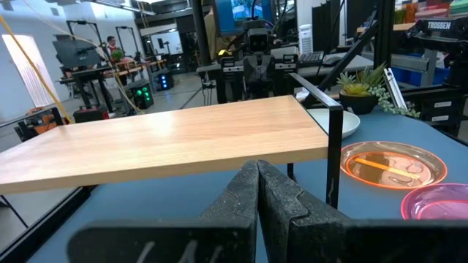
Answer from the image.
To line the gripper up with the translucent orange plate near 393,165, it needs to move 254 millimeters right.
The orange strip near 369,163 lies to the gripper's right.
The remaining forward travel before the fingers are even with the orange strip near 369,163 is 274 millimeters.
The forward offset of the translucent orange plate near 393,165 from the gripper's fingertips along the gripper's axis is 257 millimeters.
